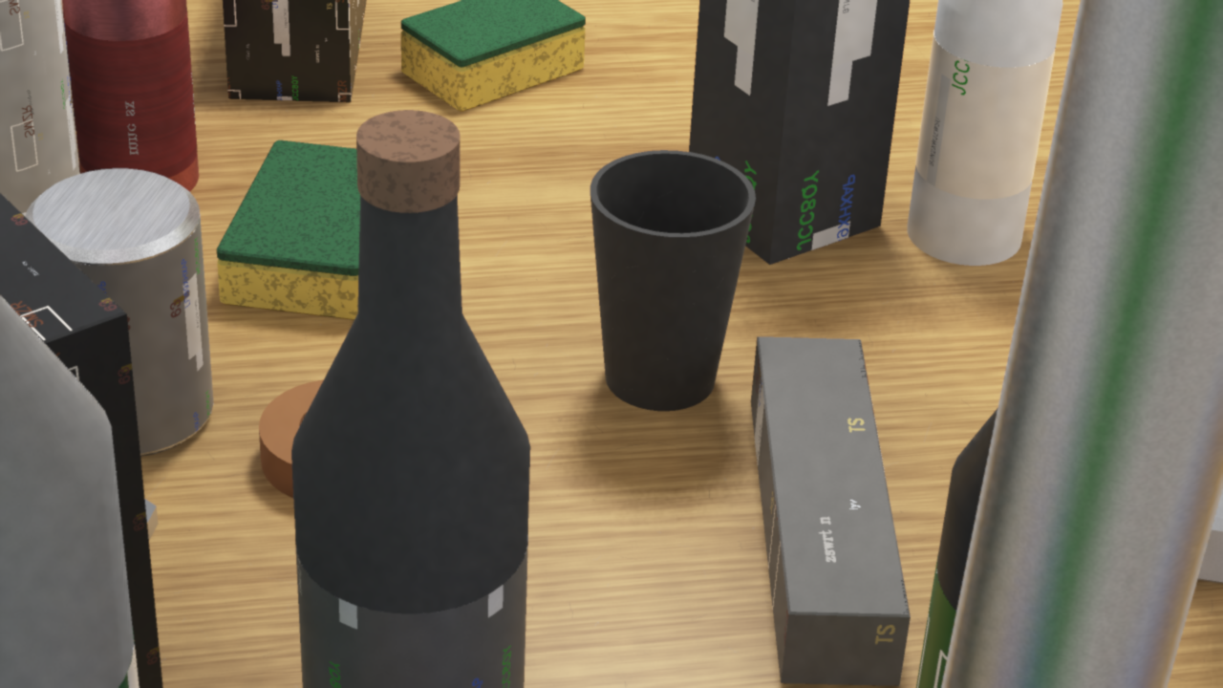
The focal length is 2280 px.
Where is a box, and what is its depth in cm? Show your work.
Pixel: (826, 515)
Edge pixels: (763, 518), (890, 504)
Apparent size = sqrt((890 - 763)**2 + (518 - 504)**2) = 128 px
Actual size ~ 5.4 cm
Distance from the camera = focal length * actual size / apparent size = 2280 * 5.4 / 128 = 96.2 cm
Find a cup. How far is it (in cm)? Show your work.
Pixel: (667, 273)
Edge pixels: (669, 150), (690, 406)
Apparent size = sqrt((690 - 669)**2 + (406 - 150)**2) = 257 px
Actual size ~ 11.9 cm
Distance from the camera = focal length * actual size / apparent size = 2280 * 11.9 / 257 = 105.6 cm
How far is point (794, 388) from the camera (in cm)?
101.3
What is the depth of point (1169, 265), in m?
0.441
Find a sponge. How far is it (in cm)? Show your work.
Pixel: (491, 48)
Edge pixels: (405, 73), (584, 16)
Apparent size = sqrt((584 - 405)**2 + (73 - 16)**2) = 188 px
Actual size ~ 10.7 cm
Distance from the camera = focal length * actual size / apparent size = 2280 * 10.7 / 188 = 129.8 cm
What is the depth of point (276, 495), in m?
0.997
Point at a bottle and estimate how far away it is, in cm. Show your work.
Pixel: (411, 452)
Edge pixels: (313, 398), (507, 398)
Apparent size = 507 - 313 = 194 px
Actual size ~ 6.0 cm
Distance from the camera = focal length * actual size / apparent size = 2280 * 6.0 / 194 = 70.5 cm
